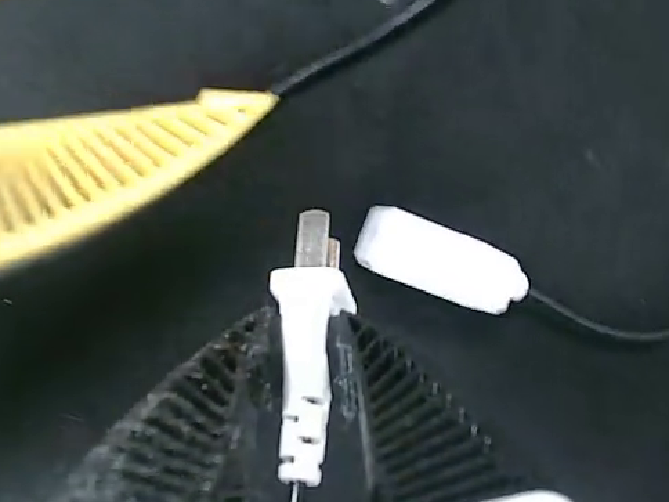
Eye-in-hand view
Q: Distance of the socket at pixel (443,260) from the lens, in cm? Number only.
A: 19.3
Q: Estimate depth: the point at (143,46). Report lengths in cm. Number only.
A: 21.4
Q: Distance between the socket at pixel (443,260) and the point at (484,156) please
Report lengths in cm. Number only.
A: 5.0
Q: please estimate depth for the point at (538,60)
Report lengths in cm. Number only.
A: 21.9
Q: How far is the point at (484,156) from where the picture was taken, in cm? Number only.
A: 22.1
Q: If you stretched a string from the point at (238,176) straight to the point at (246,284), how long would it be, in cm? Number only.
A: 3.8
Q: How far into the scene is the point at (238,176), counting from the camera, in cm? Number only.
A: 21.8
